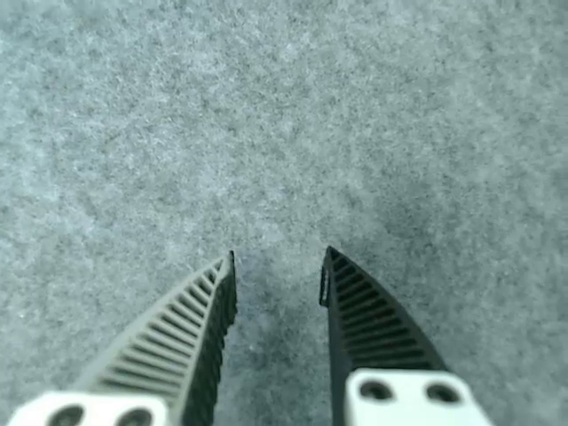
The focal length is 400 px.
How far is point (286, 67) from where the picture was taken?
14.1 cm

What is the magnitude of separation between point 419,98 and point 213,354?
112 millimetres

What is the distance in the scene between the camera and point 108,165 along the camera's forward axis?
131 mm

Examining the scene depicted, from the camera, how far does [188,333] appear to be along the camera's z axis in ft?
0.310

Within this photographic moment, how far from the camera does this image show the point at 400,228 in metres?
0.141

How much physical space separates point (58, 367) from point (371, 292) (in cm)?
9.9

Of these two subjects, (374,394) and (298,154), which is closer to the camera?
(374,394)

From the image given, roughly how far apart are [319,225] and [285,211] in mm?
13

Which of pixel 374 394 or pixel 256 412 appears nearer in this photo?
pixel 374 394

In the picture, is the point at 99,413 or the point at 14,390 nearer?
the point at 99,413

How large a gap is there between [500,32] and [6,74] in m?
0.176

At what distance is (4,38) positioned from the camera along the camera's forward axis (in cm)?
13.0

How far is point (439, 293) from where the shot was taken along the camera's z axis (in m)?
0.142

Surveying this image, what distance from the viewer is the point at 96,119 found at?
0.431 ft

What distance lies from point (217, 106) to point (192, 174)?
0.025 meters

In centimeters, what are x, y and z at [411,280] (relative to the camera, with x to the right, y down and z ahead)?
(4.5, 2.3, 14.0)

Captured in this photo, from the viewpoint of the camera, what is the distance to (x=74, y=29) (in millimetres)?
132

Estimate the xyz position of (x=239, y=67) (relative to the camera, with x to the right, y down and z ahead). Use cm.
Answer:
(-1.5, -5.1, 13.9)

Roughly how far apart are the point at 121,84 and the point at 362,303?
103 millimetres

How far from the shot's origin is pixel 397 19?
148 mm

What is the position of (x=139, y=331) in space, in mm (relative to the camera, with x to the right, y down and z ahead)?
(-32, 26, 91)
